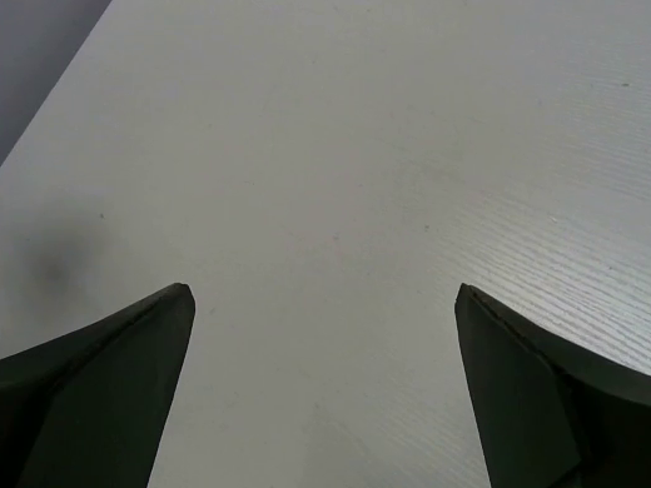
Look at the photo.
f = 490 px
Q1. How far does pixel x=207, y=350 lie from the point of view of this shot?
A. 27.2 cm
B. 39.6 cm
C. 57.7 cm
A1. B. 39.6 cm

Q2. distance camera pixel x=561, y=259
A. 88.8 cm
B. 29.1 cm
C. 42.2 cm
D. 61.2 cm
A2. B. 29.1 cm

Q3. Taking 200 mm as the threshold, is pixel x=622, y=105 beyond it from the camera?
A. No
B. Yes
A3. B. Yes

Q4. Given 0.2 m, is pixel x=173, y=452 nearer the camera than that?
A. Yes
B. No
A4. B. No

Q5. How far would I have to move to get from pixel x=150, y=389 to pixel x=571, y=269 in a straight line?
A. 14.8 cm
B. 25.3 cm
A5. B. 25.3 cm

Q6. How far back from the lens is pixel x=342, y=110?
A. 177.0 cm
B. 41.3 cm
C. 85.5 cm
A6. B. 41.3 cm

